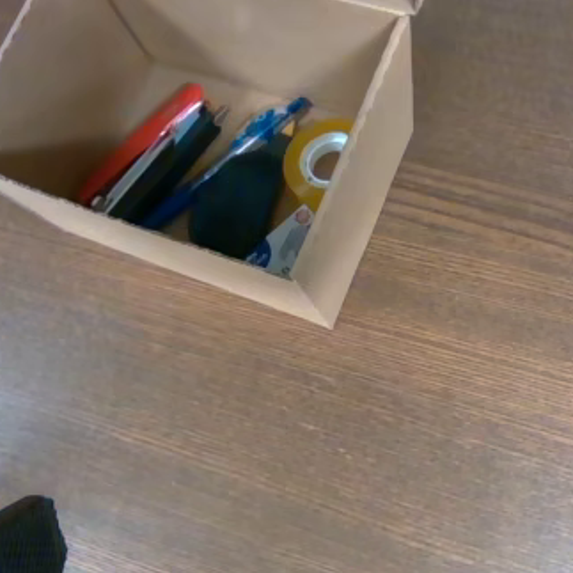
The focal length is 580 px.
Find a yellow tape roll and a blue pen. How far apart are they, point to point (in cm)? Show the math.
Yellow tape roll: pixel (320, 141), depth ≈ 34.1 cm
Blue pen: pixel (268, 123), depth ≈ 35.5 cm
Offset in the image plane ≈ 3.6 cm
Depth offset = 35.5 - 34.1 = 1.4 cm
Distance = sqrt(offset in the image plane^2 + depth offset^2) = sqrt(3.6^2 + 1.4^2) = 3.9 cm
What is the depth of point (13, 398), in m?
0.356
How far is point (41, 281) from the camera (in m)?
0.370
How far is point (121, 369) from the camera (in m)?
0.349
